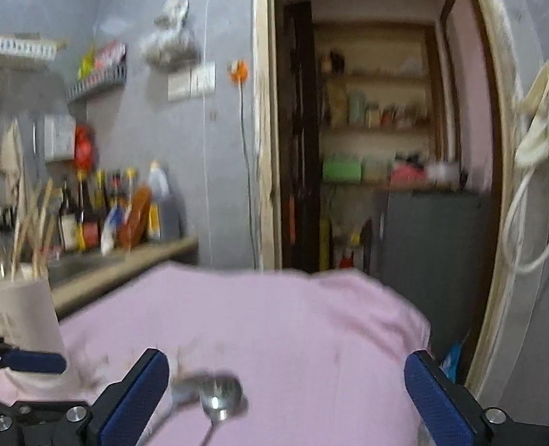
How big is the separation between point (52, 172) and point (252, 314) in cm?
98.3

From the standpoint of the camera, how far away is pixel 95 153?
101.5cm

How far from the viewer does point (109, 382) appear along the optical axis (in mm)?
245

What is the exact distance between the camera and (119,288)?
594mm

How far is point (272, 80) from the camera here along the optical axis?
0.80 m

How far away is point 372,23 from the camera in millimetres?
1702

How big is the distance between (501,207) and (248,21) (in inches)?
36.45

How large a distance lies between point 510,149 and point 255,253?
32.06 inches

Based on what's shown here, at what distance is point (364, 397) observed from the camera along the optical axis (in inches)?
8.68

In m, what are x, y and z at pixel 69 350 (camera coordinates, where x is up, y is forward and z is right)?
(-0.155, 0.297, -0.273)

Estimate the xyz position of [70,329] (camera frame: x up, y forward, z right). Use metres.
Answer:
(-0.147, 0.352, -0.311)

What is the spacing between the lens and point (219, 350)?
0.32 metres

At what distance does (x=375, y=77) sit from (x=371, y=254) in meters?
1.26

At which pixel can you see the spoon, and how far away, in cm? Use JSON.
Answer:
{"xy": [222, 396], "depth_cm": 21.8}

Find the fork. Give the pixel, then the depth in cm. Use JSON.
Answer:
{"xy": [170, 403], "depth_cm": 22.7}

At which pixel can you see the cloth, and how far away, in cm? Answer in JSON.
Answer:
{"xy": [311, 331], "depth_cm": 34.2}

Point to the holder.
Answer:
(20,307)

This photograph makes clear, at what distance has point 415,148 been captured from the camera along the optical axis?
6.139 ft

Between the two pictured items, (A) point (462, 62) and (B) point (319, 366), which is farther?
(A) point (462, 62)

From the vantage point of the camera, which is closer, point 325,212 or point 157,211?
point 157,211

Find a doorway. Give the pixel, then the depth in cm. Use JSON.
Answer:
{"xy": [383, 136], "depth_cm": 193.0}

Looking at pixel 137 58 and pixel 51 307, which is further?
pixel 137 58
